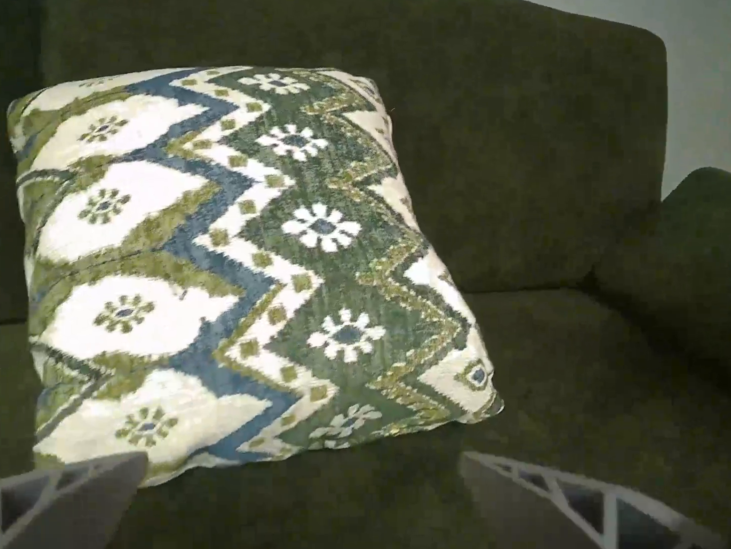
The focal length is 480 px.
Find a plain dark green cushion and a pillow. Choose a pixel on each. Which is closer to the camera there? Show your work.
Plain dark green cushion: pixel (528, 114), depth: about 66.7 cm
Pillow: pixel (244, 296), depth: about 34.7 cm
Compare the depths: 34.7 < 66.7
Closer: pillow
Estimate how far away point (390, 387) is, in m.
0.385
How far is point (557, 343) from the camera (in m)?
0.640
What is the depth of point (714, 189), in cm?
65.1
